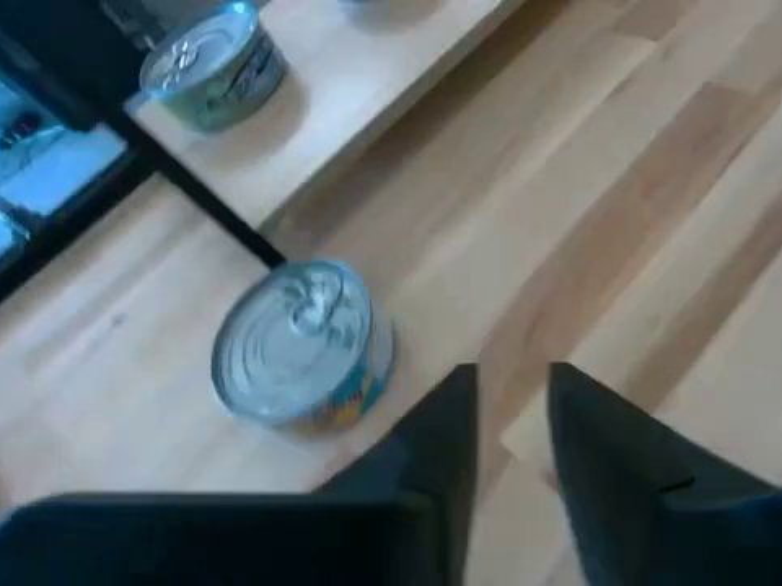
- Looking at the picture, what's the actual width of the tin at column 302, row 358, in millimetres? Digits only.
= 91
- The tin at column 302, row 358 — depth, in millimetres? Digits only.
= 245
